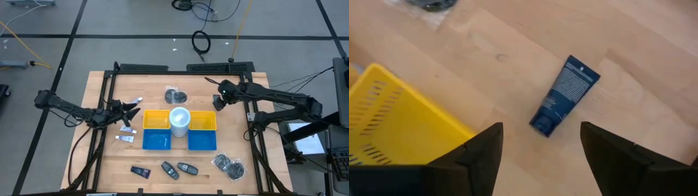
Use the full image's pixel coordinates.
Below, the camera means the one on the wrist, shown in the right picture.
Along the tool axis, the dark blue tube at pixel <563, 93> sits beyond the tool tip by 3.9 in.
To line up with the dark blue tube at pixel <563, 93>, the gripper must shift right.
